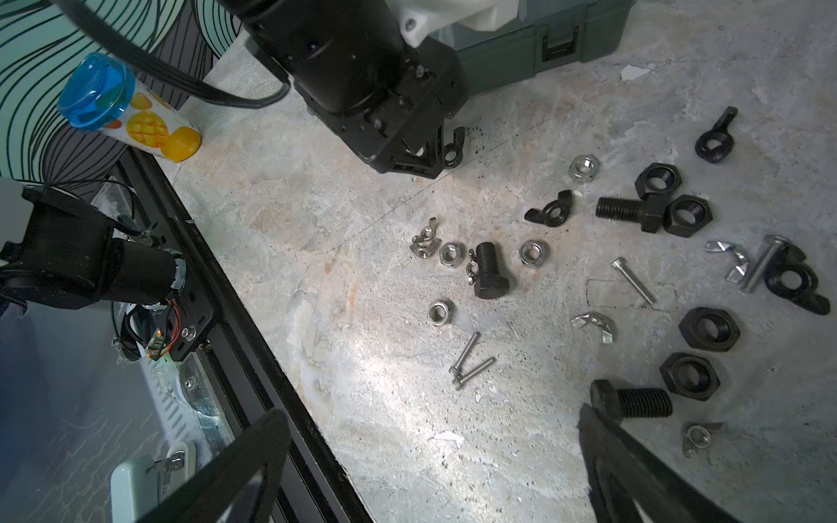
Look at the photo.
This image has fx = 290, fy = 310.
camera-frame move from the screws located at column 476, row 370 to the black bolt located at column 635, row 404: 4 inches right, 0 inches down and 2 inches back
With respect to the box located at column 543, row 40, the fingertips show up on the left side of the frame.
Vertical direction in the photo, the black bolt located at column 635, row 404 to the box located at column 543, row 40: up.
